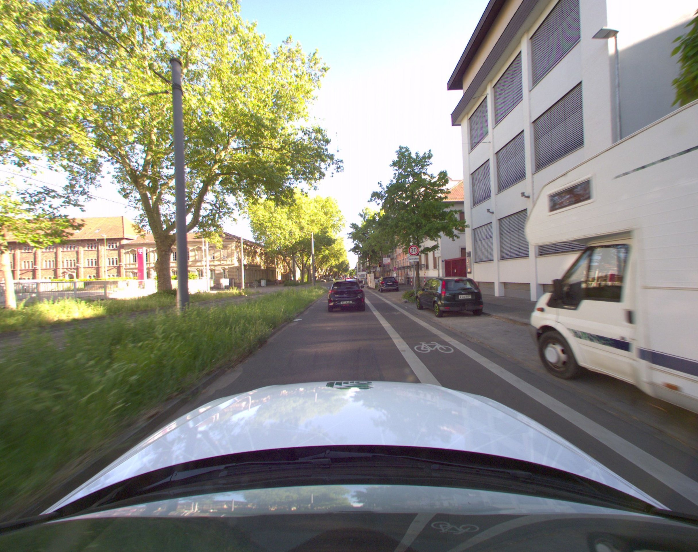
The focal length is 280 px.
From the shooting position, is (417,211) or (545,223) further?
(417,211)

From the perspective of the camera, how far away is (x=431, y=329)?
26.2ft

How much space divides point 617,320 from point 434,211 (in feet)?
41.4

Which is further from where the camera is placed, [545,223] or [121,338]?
[121,338]

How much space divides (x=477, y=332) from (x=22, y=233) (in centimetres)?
1831

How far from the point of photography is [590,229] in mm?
3311

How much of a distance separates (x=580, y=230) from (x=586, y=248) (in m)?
0.34

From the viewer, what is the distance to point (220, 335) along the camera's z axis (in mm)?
5149

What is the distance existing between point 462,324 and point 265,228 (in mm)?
54821

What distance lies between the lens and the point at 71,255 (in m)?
58.8

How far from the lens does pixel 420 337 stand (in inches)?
276

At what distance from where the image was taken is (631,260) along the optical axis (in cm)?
280

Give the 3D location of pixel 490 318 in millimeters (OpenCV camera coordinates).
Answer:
(4717, 1395, 9415)

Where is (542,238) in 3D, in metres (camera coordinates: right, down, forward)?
(2.81, -0.54, 4.11)

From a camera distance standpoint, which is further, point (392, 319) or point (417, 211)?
point (417, 211)

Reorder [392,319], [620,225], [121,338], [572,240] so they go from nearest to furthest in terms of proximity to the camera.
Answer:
[620,225] < [572,240] < [121,338] < [392,319]

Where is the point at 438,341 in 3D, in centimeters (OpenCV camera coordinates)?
(208, 150, 655)

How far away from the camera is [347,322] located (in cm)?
925

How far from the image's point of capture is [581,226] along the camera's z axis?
343cm

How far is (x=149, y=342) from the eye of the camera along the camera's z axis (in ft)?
14.4

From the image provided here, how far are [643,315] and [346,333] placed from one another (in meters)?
5.76

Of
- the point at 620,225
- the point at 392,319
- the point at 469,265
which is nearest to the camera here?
the point at 620,225

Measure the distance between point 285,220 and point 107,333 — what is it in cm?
5715
